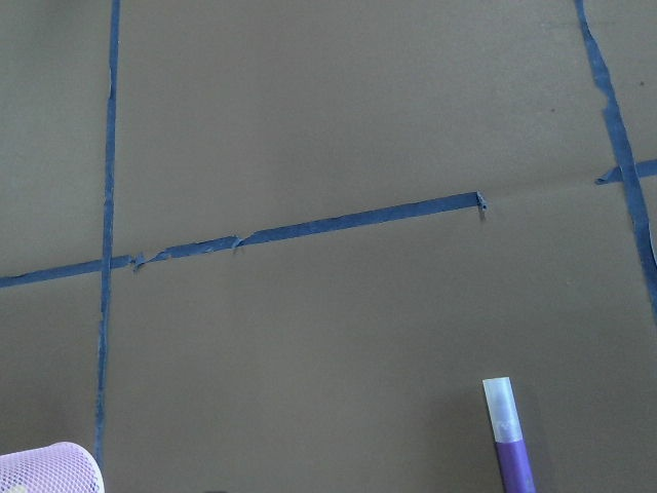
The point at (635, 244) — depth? 28.7 cm
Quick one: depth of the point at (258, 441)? 33.1 cm
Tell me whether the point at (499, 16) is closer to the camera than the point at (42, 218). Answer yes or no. yes
